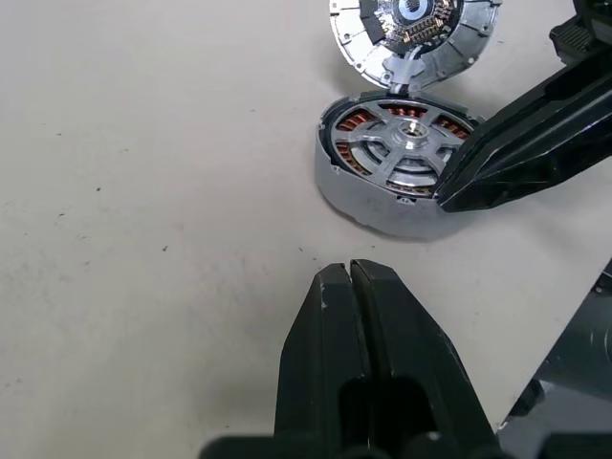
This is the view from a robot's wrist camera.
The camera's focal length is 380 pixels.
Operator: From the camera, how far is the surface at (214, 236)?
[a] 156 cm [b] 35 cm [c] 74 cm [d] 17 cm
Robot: [d] 17 cm
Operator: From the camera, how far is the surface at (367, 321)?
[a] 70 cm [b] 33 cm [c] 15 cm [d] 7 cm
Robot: [d] 7 cm
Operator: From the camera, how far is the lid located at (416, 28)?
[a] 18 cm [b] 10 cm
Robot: [a] 18 cm
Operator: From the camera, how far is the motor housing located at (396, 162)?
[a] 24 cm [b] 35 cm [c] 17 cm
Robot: [c] 17 cm
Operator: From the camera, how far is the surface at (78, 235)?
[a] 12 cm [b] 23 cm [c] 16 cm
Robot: [c] 16 cm
